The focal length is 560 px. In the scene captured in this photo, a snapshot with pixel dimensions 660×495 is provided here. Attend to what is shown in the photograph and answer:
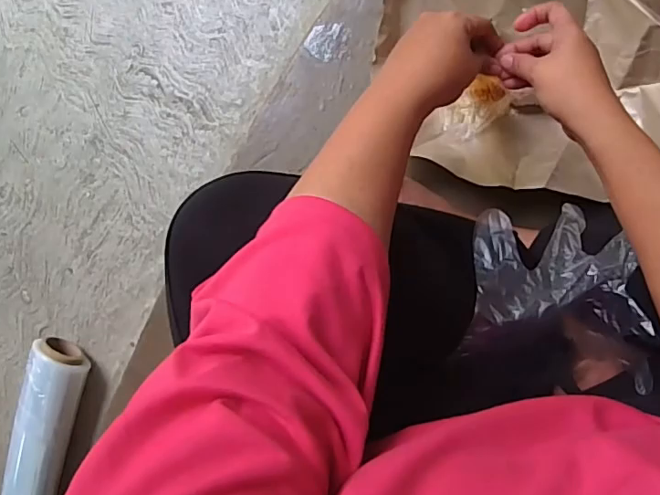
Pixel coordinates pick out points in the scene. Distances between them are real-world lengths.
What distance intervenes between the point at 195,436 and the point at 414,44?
29.0 cm

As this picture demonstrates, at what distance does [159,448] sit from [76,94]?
1.934 feet

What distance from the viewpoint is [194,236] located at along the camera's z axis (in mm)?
407

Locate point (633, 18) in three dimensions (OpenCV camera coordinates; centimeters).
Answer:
(30.6, -23.4, 48.0)

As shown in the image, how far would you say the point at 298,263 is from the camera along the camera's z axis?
1.033 feet

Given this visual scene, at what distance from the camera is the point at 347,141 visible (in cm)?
35.7

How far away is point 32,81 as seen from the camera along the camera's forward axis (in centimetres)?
68.6

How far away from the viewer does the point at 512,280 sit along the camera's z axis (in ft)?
1.460

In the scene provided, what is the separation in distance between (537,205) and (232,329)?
0.349m

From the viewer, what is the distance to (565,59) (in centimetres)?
36.2

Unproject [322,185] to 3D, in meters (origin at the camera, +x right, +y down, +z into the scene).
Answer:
(-0.005, -0.038, 0.348)

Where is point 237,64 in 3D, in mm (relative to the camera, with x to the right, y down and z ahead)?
(-115, -216, 647)

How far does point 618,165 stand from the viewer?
33.7 cm

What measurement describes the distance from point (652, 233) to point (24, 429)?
70.5 cm

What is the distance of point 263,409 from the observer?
26.6cm

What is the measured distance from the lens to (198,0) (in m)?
0.655

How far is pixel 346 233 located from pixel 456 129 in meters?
0.288
